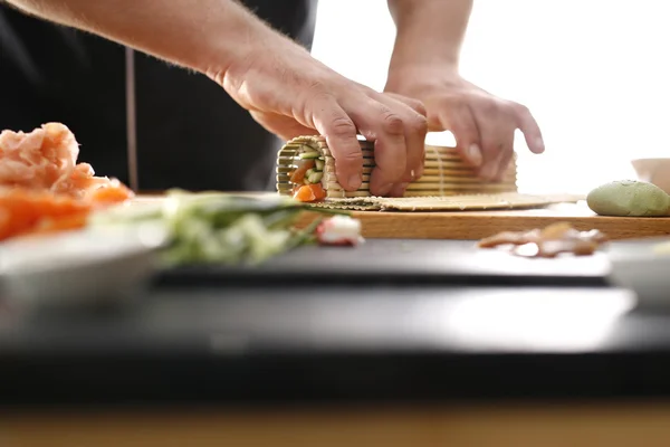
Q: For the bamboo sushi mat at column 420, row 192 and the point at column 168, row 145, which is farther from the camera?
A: The point at column 168, row 145.
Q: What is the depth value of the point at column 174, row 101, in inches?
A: Approximately 48.5 in.
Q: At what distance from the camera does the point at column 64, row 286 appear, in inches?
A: Approximately 18.7 in.
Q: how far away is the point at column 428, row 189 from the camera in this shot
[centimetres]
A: Approximately 95.7 cm.
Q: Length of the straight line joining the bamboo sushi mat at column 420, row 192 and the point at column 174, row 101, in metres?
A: Approximately 0.408 m.
